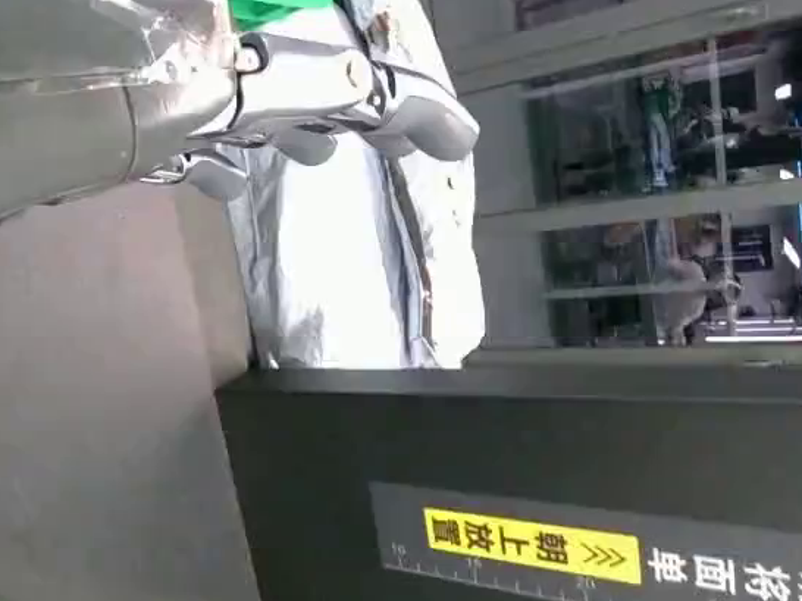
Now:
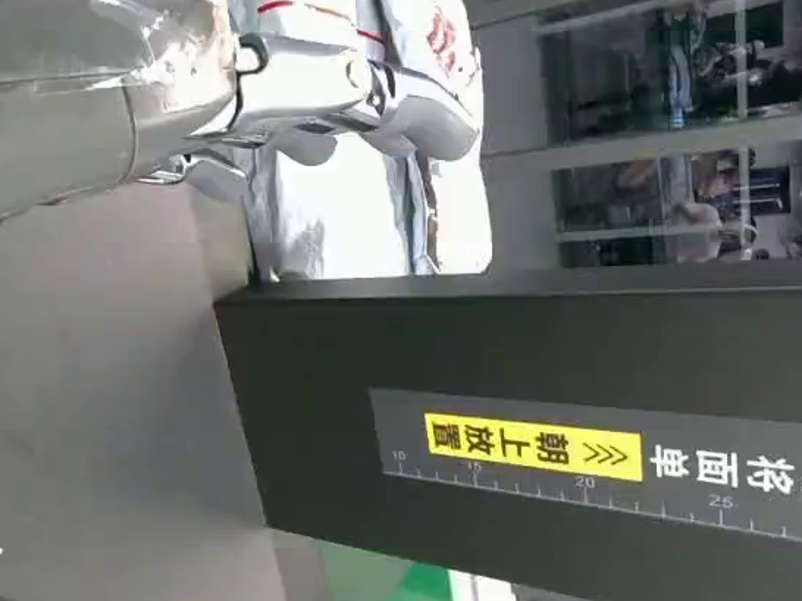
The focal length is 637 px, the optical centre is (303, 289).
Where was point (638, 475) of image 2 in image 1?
[636, 578]
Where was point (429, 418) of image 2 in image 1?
[429, 513]
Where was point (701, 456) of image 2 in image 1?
[698, 561]
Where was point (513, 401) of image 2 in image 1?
[513, 500]
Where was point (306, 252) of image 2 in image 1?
[305, 338]
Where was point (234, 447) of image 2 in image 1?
[233, 535]
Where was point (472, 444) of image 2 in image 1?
[471, 541]
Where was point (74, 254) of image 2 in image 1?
[81, 350]
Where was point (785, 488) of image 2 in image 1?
[782, 597]
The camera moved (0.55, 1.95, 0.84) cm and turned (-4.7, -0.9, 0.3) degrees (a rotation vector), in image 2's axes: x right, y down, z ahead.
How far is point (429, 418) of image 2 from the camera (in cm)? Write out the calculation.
Match in image 1: (429, 513)
Lens distortion: small
Corrected for the turn = (429, 513) rotated by (4.7, 0.9, -0.3) degrees = (437, 456)
Disparity in y = 456 - 418 = 38 px
Pixels from centre = 456 - 289 = 167 px
Depth = (focal length × move down - pixels from centre × move ahead) / disparity = (637 × 1.95 - 167 × 0.84) / 38 = (1242.15 - 140.28) / 38 = 1101.87 / 38 = 29.0 cm
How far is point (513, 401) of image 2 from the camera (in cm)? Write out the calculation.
Match in image 1: (513, 500)
Lens distortion: small
Corrected for the turn = (513, 500) rotated by (4.7, 0.9, -0.3) degrees = (520, 443)
Disparity in y = 443 - 401 = 42 px
Pixels from centre = 443 - 289 = 154 px
Depth = (focal length × move down - pixels from centre × move ahead) / disparity = (637 × 1.95 - 154 × 0.84) / 42 = (1242.15 - 129.36) / 42 = 1112.79 / 42 = 26.5 cm
